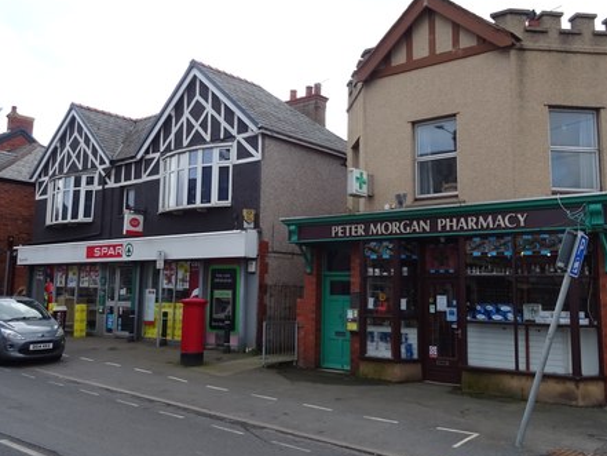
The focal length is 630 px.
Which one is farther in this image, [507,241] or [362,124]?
[362,124]

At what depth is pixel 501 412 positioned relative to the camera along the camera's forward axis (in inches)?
420

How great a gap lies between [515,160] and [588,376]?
433 centimetres

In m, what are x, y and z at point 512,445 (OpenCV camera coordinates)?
(2.82, 2.93, 8.63)

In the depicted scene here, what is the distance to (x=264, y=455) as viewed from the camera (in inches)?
315

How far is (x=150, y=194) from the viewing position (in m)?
21.9

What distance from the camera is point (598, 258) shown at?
11489mm

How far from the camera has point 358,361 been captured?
1414 centimetres

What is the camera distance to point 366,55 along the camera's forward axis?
1531cm

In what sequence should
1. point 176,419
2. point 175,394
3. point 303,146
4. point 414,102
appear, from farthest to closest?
point 303,146, point 414,102, point 175,394, point 176,419

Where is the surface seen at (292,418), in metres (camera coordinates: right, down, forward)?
(-0.18, 3.06, 10.27)

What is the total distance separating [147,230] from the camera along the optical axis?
21614 millimetres

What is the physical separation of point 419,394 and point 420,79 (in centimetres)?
692

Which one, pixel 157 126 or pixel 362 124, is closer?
pixel 362 124

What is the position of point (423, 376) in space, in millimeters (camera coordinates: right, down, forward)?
(2589, 3207, 13765)

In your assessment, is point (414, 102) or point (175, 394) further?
point (414, 102)

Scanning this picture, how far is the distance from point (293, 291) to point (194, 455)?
36.7 ft

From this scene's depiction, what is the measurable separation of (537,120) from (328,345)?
703cm

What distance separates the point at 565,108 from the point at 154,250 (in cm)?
1320

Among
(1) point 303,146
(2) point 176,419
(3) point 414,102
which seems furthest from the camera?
(1) point 303,146

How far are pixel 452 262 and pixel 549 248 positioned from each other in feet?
7.31

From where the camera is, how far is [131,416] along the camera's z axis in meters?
10.1

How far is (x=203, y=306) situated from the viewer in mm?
15862
